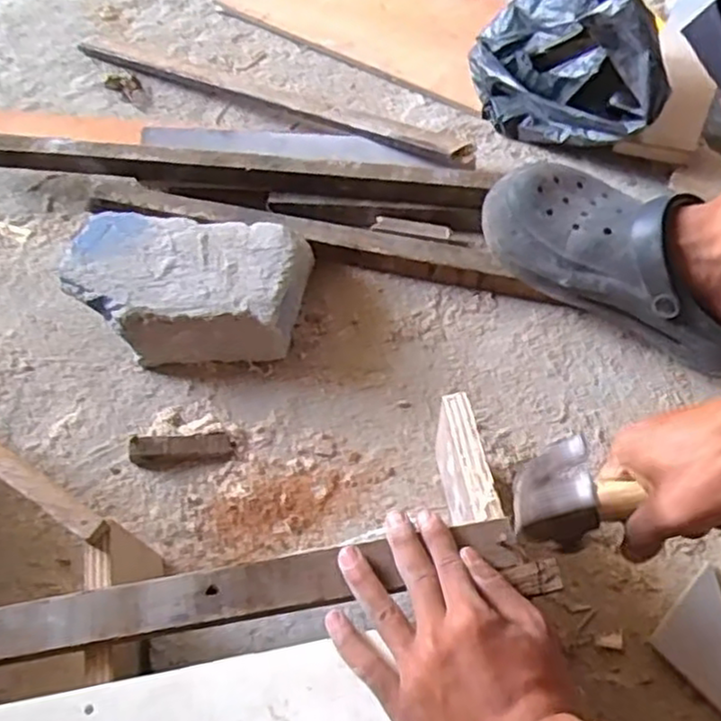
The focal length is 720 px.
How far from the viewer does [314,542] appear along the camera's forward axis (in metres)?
0.590

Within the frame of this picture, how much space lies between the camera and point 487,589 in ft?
1.368

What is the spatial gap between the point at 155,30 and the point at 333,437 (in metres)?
0.608

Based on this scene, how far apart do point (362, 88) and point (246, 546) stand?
1.795 feet

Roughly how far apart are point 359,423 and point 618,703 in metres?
0.295

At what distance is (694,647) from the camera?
537mm

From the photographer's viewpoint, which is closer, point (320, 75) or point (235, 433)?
point (235, 433)

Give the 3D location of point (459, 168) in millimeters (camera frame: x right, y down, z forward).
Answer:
(98, -190, 710)

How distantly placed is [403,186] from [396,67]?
0.729 ft

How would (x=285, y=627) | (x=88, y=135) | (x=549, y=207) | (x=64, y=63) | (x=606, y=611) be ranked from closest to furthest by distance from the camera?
(x=285, y=627), (x=606, y=611), (x=549, y=207), (x=88, y=135), (x=64, y=63)

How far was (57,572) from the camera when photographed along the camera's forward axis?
58.5cm

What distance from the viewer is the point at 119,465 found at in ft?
2.063

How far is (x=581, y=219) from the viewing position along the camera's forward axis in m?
0.609

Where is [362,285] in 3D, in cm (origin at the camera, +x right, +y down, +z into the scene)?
(0.2, -7.4, 71.1)

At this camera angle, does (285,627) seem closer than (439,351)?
Yes

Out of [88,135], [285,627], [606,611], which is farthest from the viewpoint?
[88,135]

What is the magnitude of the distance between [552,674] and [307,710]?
0.140 m

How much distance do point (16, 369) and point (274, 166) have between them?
12.42 inches

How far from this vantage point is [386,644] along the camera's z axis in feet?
1.380

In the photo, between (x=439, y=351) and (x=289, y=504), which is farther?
(x=439, y=351)

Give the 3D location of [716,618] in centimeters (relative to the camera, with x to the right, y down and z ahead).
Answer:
(27.1, 19.6, 54.7)

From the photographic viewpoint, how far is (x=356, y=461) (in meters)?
0.622

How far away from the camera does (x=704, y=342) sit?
587 millimetres
